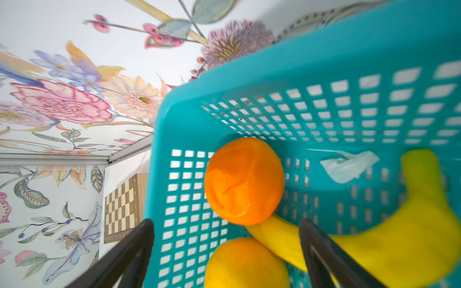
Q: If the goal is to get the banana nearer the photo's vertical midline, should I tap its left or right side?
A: right
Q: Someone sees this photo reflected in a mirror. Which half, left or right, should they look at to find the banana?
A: left
